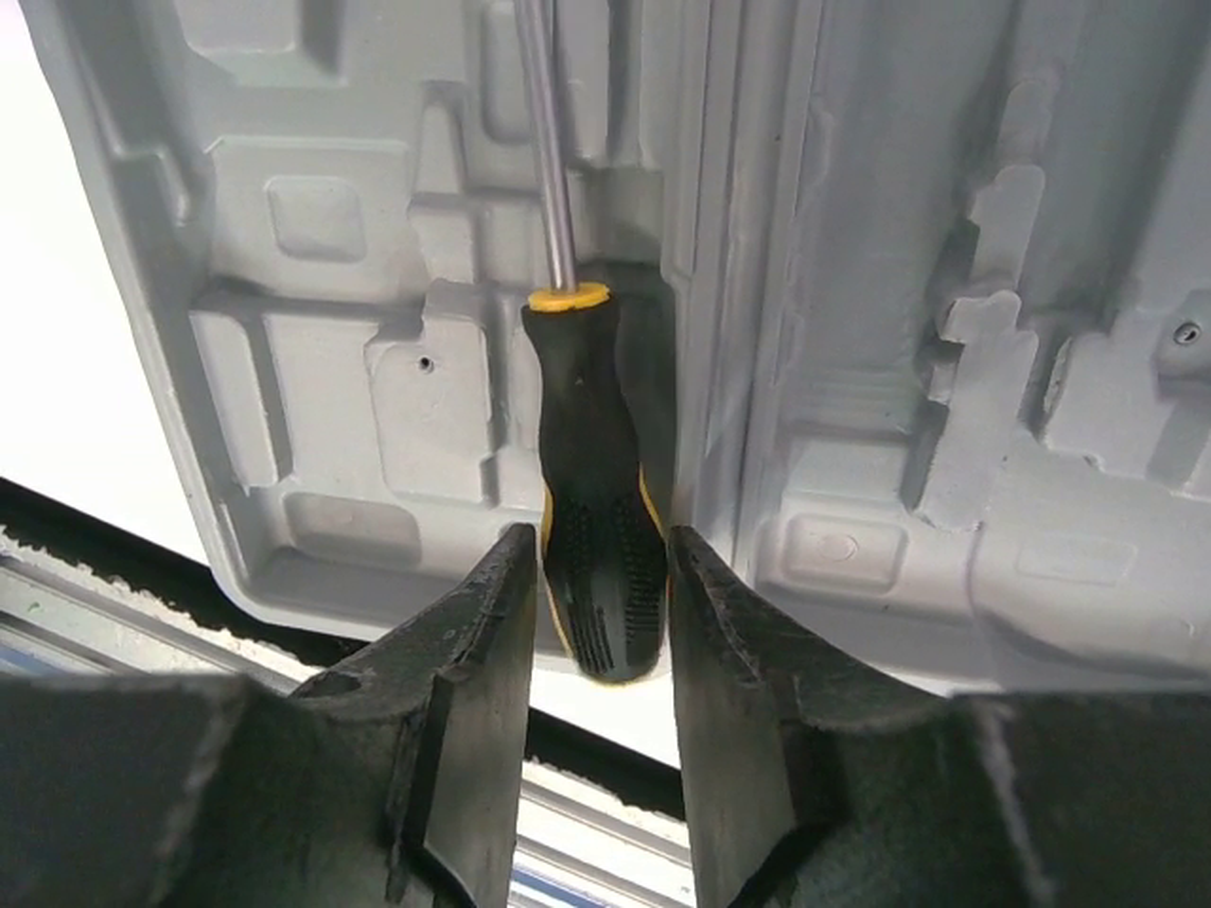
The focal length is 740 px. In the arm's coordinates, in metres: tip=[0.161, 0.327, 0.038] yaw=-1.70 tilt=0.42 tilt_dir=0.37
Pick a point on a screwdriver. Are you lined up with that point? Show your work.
Screwdriver: at (602, 540)
Where the gripper would land: (602, 537)
Gap right in the picture ≈ 0.002 m
Gap up in the picture ≈ 0.006 m
Picture right, in the arm's axes = (cos(yaw), sin(yaw)) = (cos(-1.70), sin(-1.70)) = (-0.129, -0.992)
Picture up, in the arm's axes = (-sin(yaw), cos(yaw)) = (0.992, -0.129)
Move = gap right × picture right + gap up × picture up = 0.002 × (-0.129, -0.992) + 0.006 × (0.992, -0.129) = (0.006, -0.003) m
New position = tip + move = (0.161, 0.327) + (0.006, -0.003) = (0.167, 0.324) m
Length of the move = √(0.006² + (-0.003)²) = 0.007 m
Lined up (within 0.02 m)? 0.007 < 0.02, so yes
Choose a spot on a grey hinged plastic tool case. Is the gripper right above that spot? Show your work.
Grey hinged plastic tool case: at (918, 218)
Where the gripper would land: (602, 537)
Gap right in the picture ≈ 0.052 m
Gap up in the picture ≈ 0.061 m
Picture right, in the arm's axes = (cos(yaw), sin(yaw)) = (cos(-1.70), sin(-1.70)) = (-0.129, -0.992)
Picture up, in the arm's axes = (-sin(yaw), cos(yaw)) = (0.992, -0.129)
Move = gap right × picture right + gap up × picture up = 0.052 × (-0.129, -0.992) + 0.061 × (0.992, -0.129) = (0.054, -0.059) m
New position = tip + move = (0.161, 0.327) + (0.054, -0.059) = (0.215, 0.268) m
Length of the move = √(0.054² + (-0.059)²) = 0.080 m
Lined up (within 0.02 m)? 0.080 ≥ 0.02, so no
